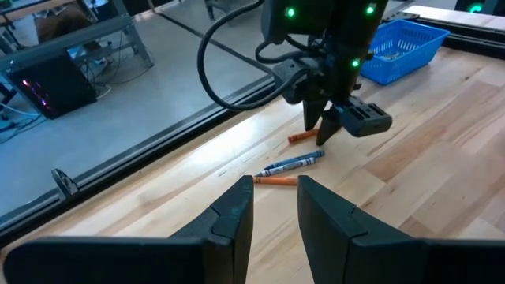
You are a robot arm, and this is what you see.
The gripper's remaining advance to be level with the orange-red crayon at <295, 138> is 29.3 centimeters.
Distance from the fingertips to the blue crayon at <318, 154>: 27.9 centimeters.
To line up with the orange-red crayon at <295, 138>, the gripper must shift right.
